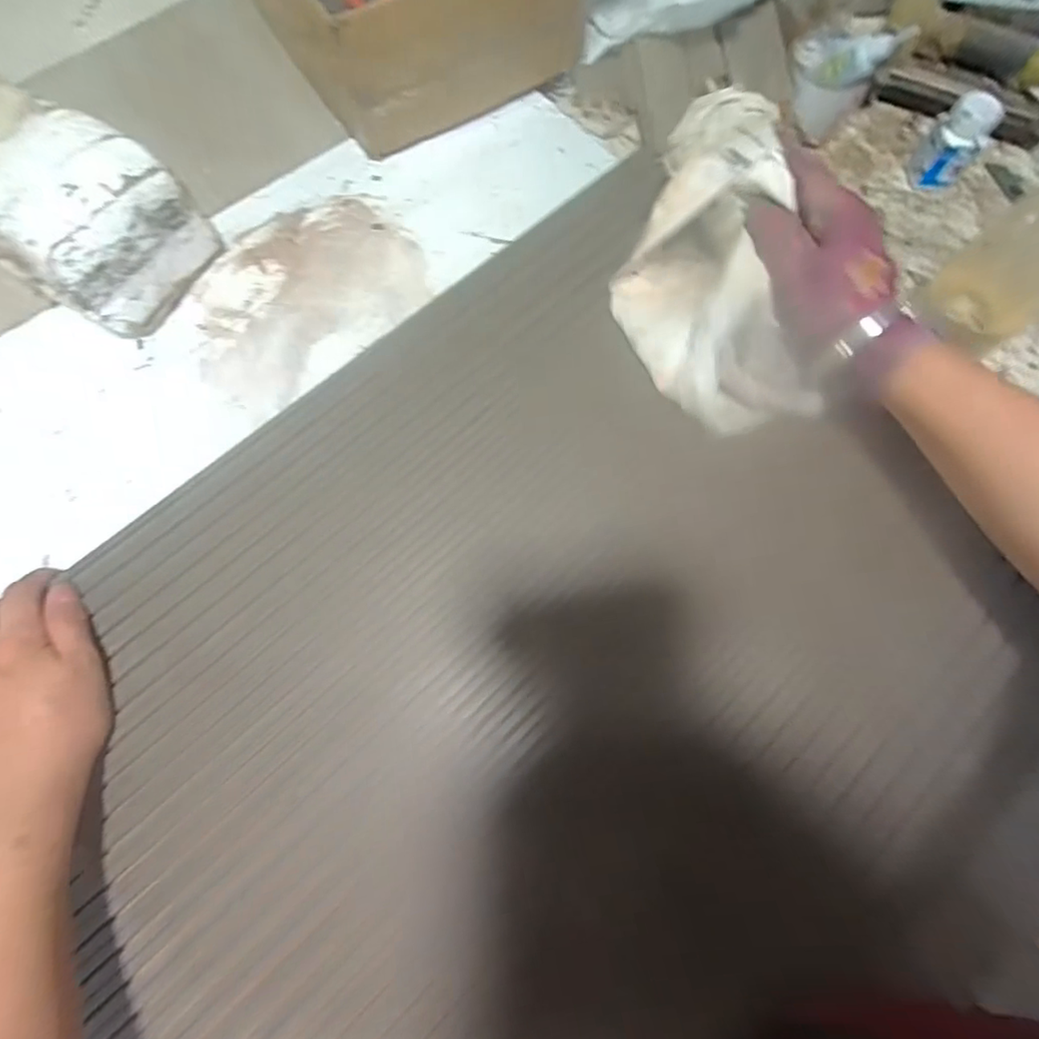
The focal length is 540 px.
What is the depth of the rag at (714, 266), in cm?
34.7
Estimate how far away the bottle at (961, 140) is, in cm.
51.1
